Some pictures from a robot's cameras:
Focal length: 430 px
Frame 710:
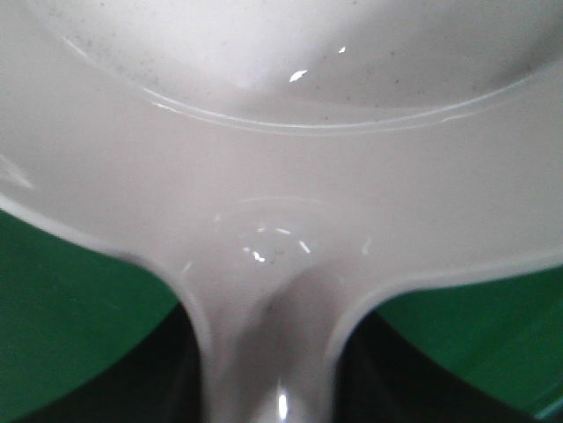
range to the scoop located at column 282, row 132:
0.130 metres
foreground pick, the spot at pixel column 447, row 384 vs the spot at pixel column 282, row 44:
The spot at pixel column 447, row 384
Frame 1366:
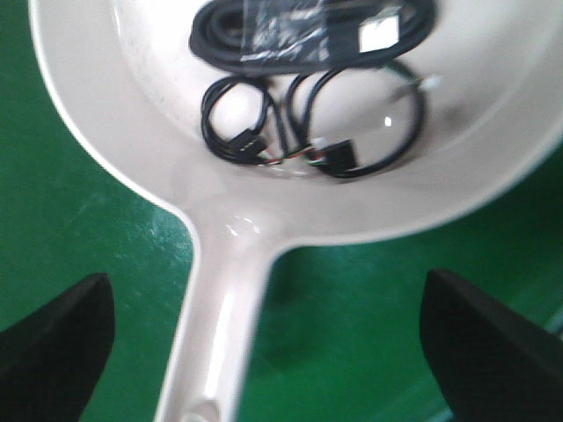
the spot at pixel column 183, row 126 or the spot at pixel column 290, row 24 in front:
The spot at pixel column 290, row 24
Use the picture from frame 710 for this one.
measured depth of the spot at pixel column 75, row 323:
0.207 metres
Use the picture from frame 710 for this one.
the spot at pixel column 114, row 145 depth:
0.114 metres
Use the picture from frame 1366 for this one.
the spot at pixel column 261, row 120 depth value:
0.214 metres
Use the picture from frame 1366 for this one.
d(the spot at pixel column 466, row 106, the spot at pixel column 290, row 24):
0.086 metres
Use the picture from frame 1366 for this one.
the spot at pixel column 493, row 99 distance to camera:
0.187 metres
